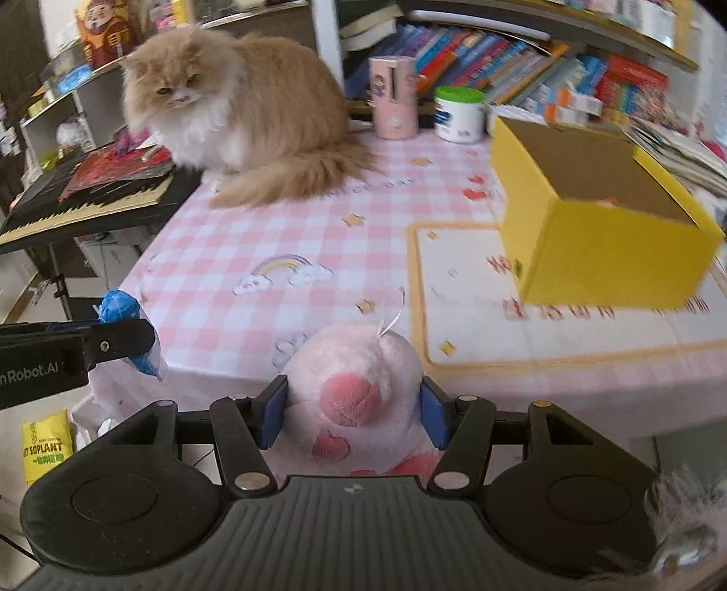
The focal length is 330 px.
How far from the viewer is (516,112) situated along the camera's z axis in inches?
21.93

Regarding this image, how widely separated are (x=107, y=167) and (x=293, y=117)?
1.620 ft

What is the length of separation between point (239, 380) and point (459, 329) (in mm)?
196

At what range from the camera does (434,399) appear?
0.106 metres

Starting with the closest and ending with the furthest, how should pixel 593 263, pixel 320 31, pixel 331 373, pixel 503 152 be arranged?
pixel 331 373
pixel 593 263
pixel 503 152
pixel 320 31

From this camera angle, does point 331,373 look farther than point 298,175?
No

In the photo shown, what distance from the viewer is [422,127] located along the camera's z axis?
0.645 m

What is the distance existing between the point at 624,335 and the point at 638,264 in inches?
2.88

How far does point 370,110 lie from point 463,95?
216 millimetres

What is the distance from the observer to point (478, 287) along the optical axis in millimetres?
321

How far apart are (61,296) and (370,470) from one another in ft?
4.572

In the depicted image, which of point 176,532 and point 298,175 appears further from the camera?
point 298,175

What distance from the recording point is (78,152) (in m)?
0.831

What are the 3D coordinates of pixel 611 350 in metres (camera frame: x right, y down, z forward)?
(0.248, 0.047, 0.251)

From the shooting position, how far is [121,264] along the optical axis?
1149mm

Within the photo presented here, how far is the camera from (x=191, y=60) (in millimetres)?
334

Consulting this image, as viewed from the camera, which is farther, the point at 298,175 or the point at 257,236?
the point at 298,175

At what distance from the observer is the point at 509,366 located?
0.847 feet

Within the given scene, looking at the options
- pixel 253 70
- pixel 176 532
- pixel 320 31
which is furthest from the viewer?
pixel 320 31

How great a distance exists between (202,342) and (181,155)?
31.7cm

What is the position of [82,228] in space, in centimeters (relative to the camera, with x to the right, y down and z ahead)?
(-58.2, -15.8, 55.6)

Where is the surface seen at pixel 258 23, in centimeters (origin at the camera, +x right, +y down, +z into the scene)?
(-26.5, -80.3, 70.8)

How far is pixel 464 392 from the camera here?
0.248 metres
